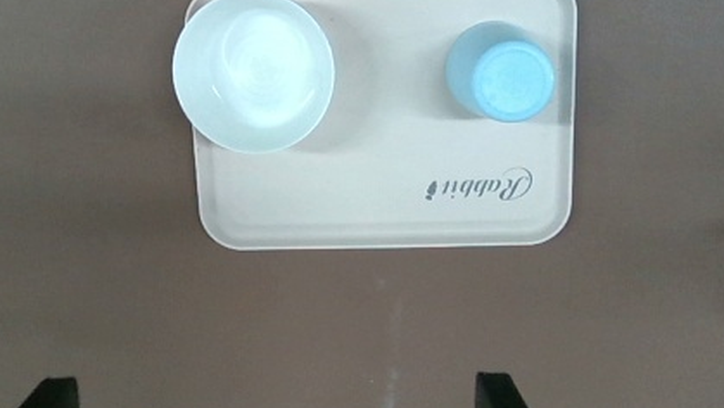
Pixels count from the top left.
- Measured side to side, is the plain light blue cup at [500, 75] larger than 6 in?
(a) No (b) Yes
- a
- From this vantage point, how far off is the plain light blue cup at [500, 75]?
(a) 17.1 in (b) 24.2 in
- a
